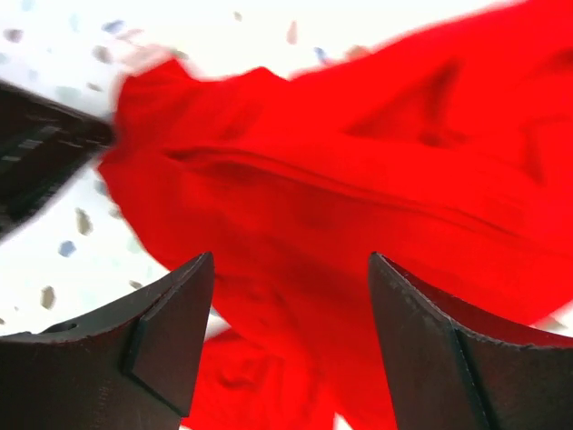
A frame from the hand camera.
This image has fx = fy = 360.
[INFO] distance from camera to the surface at column 531, row 185: 0.178 meters
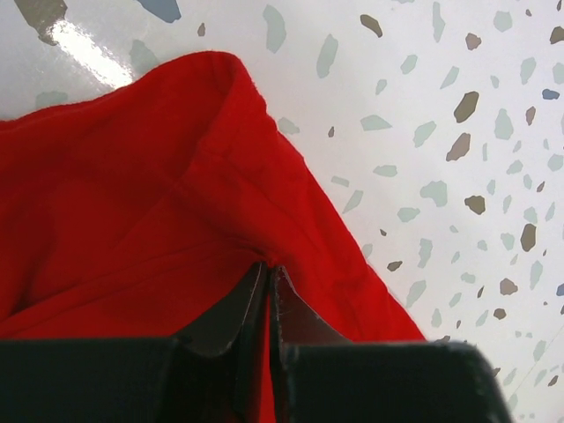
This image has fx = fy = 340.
[INFO] distance from camera to the surface at column 283, row 40: 0.150 meters
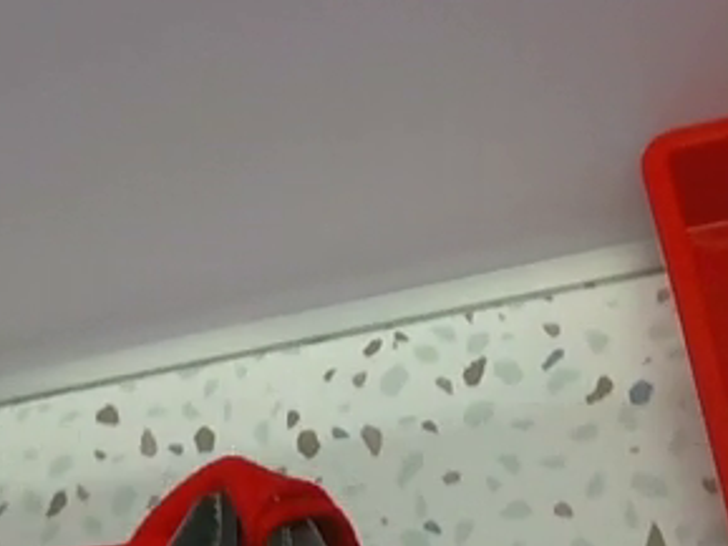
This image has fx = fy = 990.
[INFO] distance from camera to the surface at column 258, row 79: 0.506 meters
